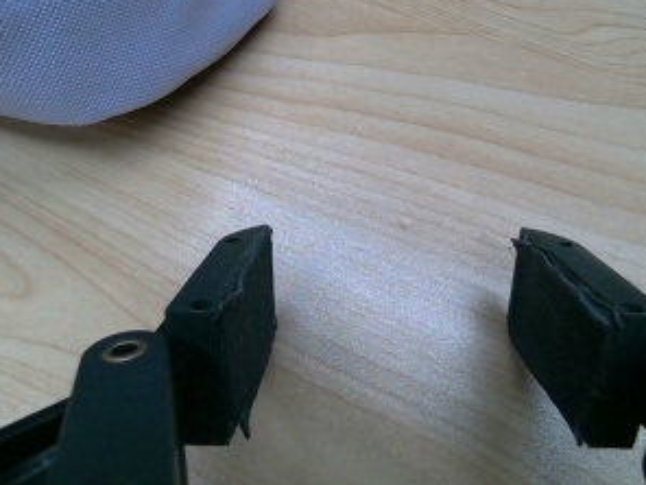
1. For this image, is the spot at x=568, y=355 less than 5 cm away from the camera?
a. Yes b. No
b.
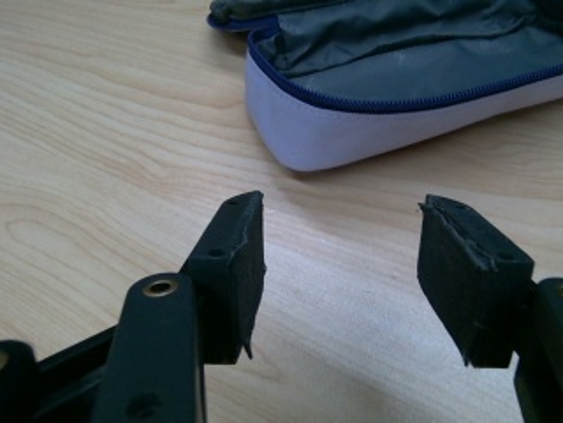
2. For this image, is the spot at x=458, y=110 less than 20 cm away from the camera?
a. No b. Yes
b.
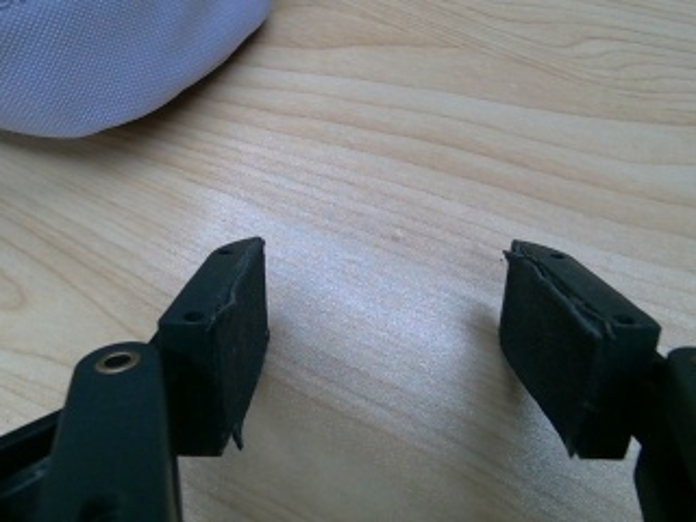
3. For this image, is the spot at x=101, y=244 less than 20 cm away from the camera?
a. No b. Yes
b.
